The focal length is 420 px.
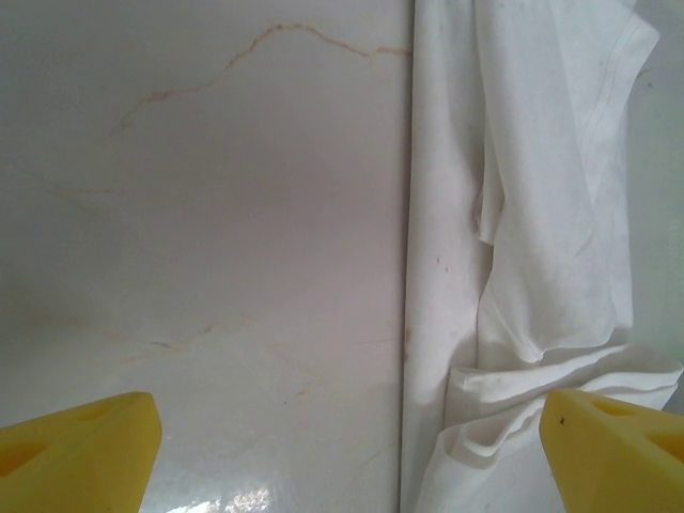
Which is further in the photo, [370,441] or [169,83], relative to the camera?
[370,441]

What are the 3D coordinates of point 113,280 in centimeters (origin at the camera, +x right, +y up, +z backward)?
(-6.4, -0.7, -11.7)

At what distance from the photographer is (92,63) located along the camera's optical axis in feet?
0.370

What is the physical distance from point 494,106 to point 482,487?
0.180m

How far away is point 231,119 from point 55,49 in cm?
4.8

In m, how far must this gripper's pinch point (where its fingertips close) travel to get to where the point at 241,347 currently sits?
0.057

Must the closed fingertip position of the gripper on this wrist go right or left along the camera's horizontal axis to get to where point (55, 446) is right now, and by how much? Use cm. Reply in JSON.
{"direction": "left", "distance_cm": 4.9}

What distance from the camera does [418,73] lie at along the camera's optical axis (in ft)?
0.580

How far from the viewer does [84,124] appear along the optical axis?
4.42 inches

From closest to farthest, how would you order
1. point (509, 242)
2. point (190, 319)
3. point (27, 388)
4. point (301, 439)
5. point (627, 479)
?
point (627, 479), point (27, 388), point (190, 319), point (301, 439), point (509, 242)

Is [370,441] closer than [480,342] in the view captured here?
Yes

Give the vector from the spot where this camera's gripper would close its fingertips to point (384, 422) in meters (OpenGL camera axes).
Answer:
(0.016, -0.034, -0.079)

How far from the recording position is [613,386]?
0.756 ft

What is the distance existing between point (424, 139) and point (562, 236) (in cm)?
7.6

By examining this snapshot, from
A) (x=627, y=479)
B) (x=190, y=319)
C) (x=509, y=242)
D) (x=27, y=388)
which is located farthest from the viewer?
(x=509, y=242)

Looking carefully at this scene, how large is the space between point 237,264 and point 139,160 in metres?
0.042

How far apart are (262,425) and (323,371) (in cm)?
2.8

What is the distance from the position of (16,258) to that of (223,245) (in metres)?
0.053

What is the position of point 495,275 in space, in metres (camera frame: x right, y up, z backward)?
(0.071, -0.009, -0.196)

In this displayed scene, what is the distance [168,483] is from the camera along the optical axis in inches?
4.98

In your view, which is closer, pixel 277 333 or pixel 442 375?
pixel 277 333

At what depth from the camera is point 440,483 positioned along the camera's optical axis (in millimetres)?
177

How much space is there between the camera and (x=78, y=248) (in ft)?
0.368

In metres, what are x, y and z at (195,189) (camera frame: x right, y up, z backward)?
(-0.045, 0.020, -0.129)

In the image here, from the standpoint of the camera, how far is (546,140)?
0.186 metres

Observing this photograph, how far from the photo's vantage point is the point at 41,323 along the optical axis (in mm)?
108

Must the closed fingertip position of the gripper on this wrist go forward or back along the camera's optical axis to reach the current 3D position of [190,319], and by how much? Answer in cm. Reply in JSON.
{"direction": "forward", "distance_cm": 3.5}
